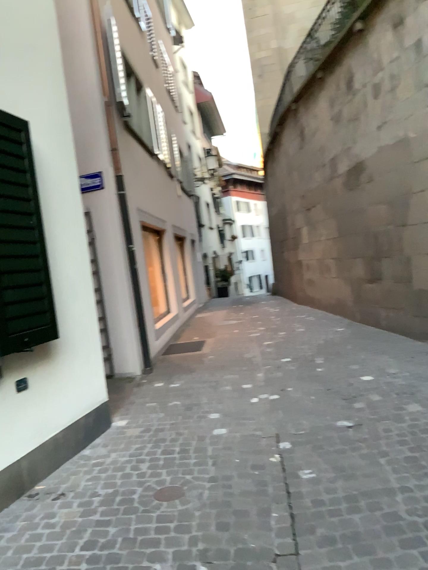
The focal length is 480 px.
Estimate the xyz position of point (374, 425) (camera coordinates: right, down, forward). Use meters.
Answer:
(1.15, 1.05, 3.41)

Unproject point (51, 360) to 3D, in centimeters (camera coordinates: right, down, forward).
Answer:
(-115, 58, 339)

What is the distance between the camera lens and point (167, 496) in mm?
2762

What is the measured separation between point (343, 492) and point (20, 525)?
176 cm

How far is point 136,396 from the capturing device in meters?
4.79

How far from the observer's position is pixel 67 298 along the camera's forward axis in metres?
3.69

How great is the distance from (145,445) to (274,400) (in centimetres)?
128

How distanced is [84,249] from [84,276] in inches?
9.1

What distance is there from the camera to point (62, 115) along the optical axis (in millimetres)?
3916

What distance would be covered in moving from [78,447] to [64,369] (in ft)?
1.94

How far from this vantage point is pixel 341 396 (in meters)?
4.10

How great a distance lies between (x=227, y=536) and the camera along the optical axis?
2.34m

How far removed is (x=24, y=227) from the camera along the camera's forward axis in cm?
308

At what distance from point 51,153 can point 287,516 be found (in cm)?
300

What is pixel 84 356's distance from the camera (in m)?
3.86

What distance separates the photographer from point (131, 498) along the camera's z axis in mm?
2762

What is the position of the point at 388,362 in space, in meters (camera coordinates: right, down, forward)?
(1.76, 0.85, 4.80)

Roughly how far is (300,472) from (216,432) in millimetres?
942
